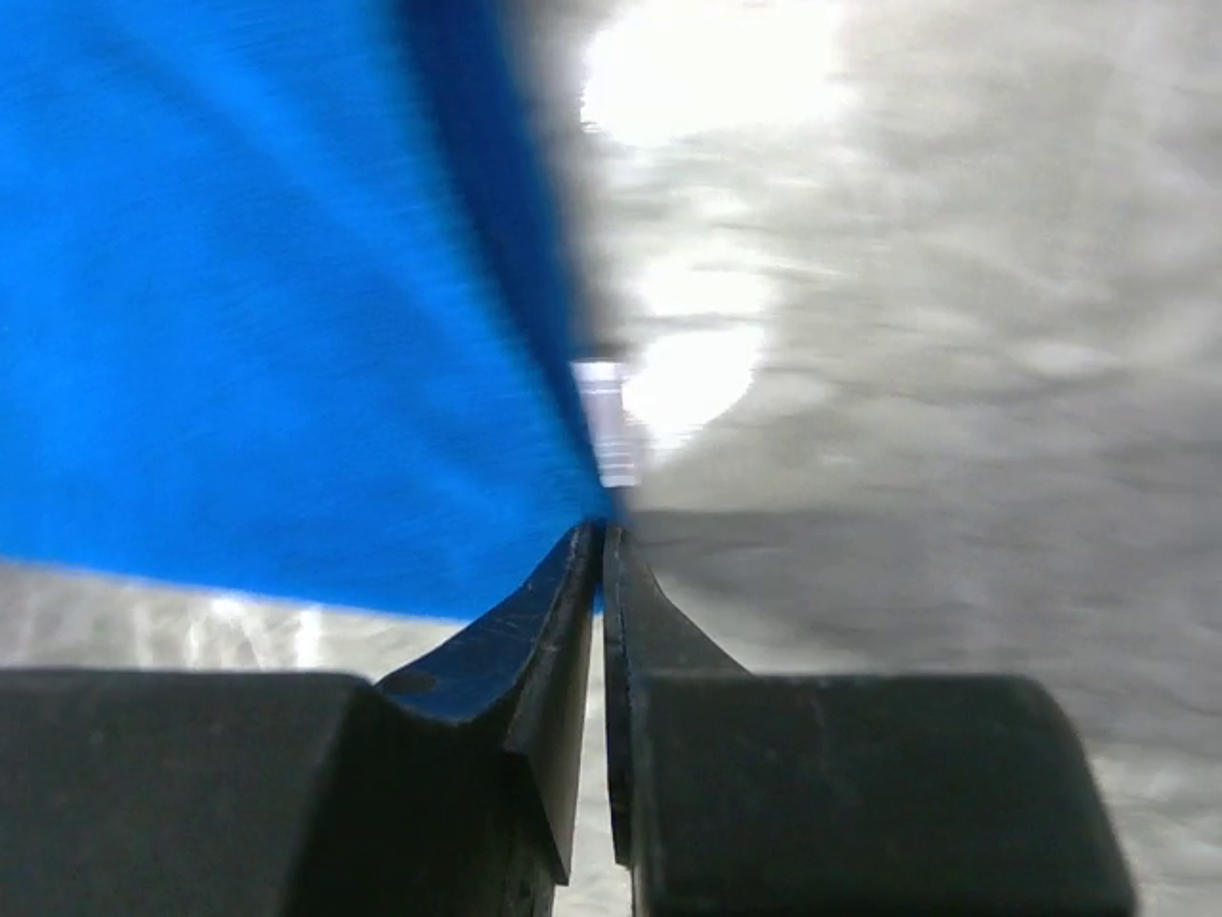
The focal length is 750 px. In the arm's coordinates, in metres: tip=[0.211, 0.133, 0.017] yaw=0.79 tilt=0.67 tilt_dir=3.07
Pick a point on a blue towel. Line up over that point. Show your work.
Blue towel: pixel (287, 291)
Spot straight below the gripper: (611, 537)
Gap right in the picture ≈ -0.080 m
Gap up in the picture ≈ 0.045 m
Picture right, in the arm's axes = (cos(yaw), sin(yaw)) = (cos(0.79), sin(0.79)) = (0.704, 0.710)
Picture up, in the arm's axes = (-sin(yaw), cos(yaw)) = (-0.710, 0.704)
Move = gap right · picture right + gap up · picture up = -0.080 · (0.704, 0.710) + 0.045 · (-0.710, 0.704) = (-0.088, -0.025) m
Goal = tip + move = (0.211, 0.133) + (-0.088, -0.025) = (0.123, 0.108) m
Distance to move = √((-0.088)² + (-0.025)²) = 0.091 m
Lined up already (within 0.02 m)? 0.091 ≥ 0.02, so no
